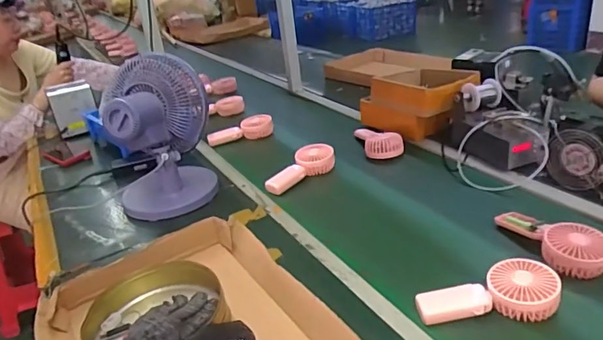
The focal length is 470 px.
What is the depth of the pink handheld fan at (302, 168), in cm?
105.5
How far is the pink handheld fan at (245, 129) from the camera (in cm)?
135.2
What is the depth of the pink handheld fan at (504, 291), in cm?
63.7
